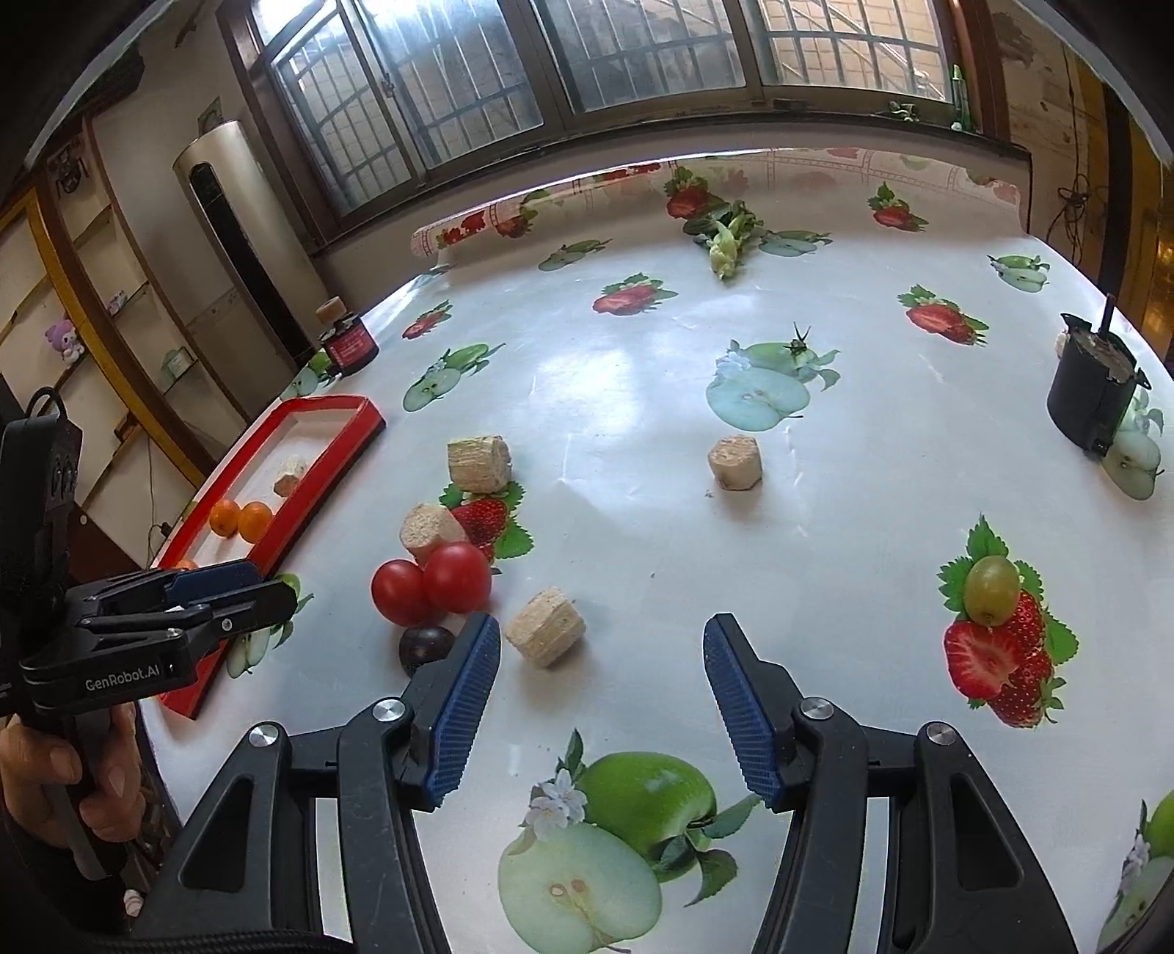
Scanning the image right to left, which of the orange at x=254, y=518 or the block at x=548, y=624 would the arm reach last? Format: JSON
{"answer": "the orange"}

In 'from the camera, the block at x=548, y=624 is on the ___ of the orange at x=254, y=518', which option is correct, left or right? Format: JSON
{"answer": "right"}

